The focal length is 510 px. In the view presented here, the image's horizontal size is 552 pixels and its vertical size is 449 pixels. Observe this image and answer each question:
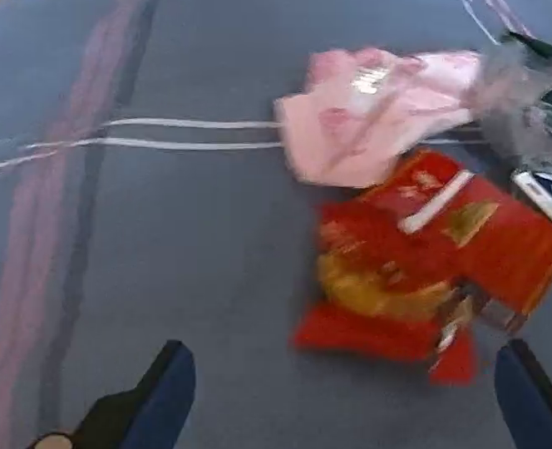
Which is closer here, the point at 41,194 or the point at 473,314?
the point at 473,314

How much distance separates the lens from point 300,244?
240 mm

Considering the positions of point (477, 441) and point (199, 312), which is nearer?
point (477, 441)

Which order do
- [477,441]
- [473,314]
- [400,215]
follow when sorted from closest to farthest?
[477,441] → [473,314] → [400,215]

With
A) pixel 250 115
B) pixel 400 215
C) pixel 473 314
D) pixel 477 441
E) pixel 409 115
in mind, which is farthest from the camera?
pixel 250 115

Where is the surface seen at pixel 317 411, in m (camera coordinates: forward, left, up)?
(0.187, -0.014, -0.072)

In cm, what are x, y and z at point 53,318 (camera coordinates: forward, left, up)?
(21.2, 10.1, -4.1)

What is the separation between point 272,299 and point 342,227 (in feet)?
0.143

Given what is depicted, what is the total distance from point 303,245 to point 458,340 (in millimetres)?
88

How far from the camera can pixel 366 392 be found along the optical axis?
192 millimetres

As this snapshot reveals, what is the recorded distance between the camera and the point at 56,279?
0.740ft

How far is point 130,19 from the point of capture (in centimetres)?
39.7

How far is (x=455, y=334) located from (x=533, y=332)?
0.056m

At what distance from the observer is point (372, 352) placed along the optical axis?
0.604ft

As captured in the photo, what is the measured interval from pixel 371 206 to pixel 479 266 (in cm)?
5.6

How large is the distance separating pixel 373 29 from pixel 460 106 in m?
0.162

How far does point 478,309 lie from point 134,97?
244 millimetres

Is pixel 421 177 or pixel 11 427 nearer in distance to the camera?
pixel 11 427

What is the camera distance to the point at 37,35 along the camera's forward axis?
0.390 metres

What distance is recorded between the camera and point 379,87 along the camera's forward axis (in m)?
0.257

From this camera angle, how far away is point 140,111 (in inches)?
12.16

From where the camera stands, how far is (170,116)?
0.995 ft

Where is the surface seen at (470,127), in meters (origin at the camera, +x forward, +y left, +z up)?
(0.296, -0.119, 0.060)
